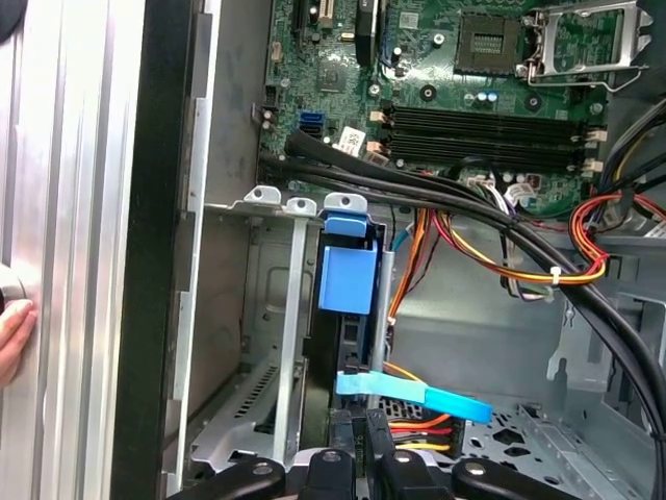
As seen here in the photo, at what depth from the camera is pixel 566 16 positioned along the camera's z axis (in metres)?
0.289

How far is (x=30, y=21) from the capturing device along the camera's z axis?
0.339 m

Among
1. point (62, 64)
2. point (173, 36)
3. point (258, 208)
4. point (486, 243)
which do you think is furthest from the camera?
point (62, 64)

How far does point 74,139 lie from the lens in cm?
34.1

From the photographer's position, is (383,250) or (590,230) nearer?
(383,250)

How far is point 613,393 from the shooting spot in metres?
0.258

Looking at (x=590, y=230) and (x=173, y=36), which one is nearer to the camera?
(x=173, y=36)

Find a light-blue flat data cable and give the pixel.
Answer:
[416,394]

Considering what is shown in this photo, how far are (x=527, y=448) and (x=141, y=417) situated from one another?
234 millimetres

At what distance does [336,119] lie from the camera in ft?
0.999

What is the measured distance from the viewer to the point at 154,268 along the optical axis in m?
0.158

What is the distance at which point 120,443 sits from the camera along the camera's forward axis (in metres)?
0.162

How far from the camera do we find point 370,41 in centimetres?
24.2

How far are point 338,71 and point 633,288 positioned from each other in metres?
0.242

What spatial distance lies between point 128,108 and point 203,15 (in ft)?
0.713

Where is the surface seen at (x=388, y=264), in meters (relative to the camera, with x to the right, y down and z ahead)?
(0.024, 0.004, 0.178)

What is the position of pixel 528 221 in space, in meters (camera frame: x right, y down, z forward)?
(0.142, -0.024, 0.298)

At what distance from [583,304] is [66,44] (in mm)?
427
